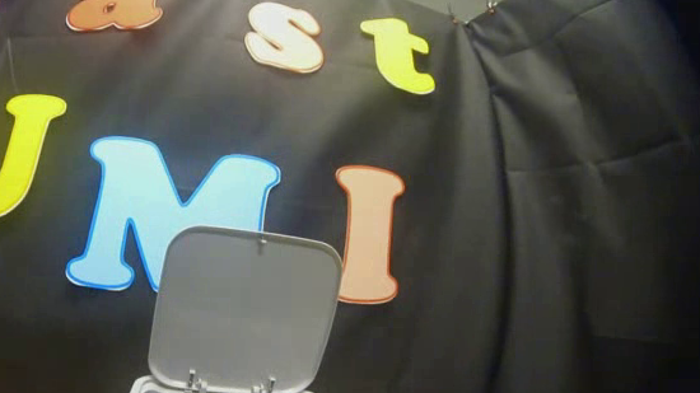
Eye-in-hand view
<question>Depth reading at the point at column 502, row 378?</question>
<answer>80.1 centimeters</answer>
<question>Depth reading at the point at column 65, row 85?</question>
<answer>62.0 centimeters</answer>
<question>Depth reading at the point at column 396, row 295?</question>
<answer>81.4 centimeters</answer>
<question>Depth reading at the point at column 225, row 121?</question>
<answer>74.6 centimeters</answer>
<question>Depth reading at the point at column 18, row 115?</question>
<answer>55.3 centimeters</answer>
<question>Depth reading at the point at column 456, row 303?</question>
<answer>85.8 centimeters</answer>
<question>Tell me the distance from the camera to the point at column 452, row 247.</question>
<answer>88.7 centimeters</answer>
